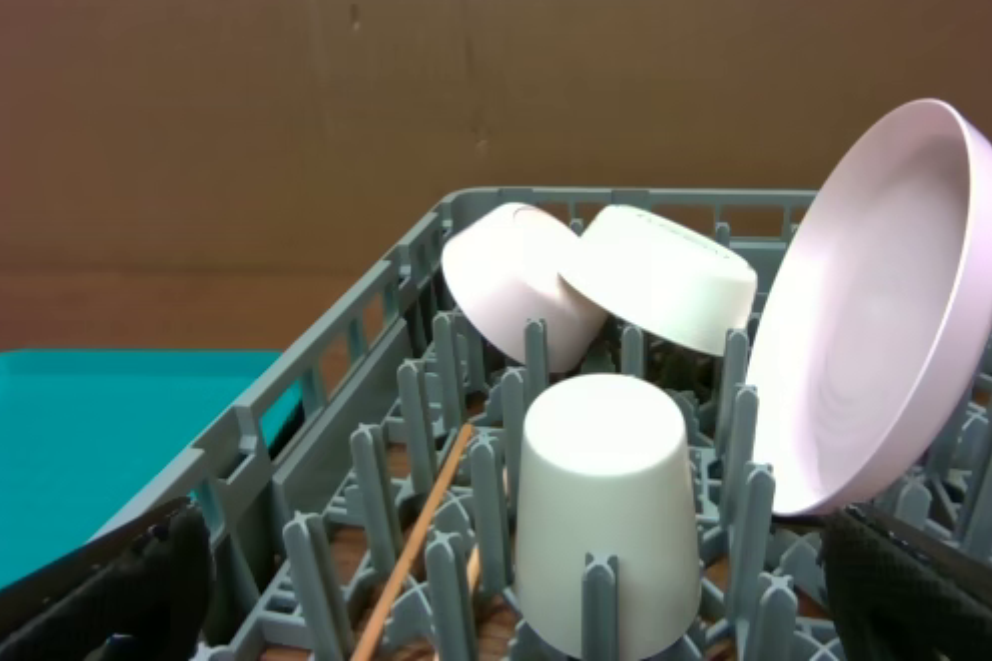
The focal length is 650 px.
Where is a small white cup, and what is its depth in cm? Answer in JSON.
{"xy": [606, 473], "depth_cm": 20.2}
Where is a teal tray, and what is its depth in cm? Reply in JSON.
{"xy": [27, 441], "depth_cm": 43.0}
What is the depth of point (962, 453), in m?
0.330
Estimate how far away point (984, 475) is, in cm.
26.7
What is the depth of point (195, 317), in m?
0.595
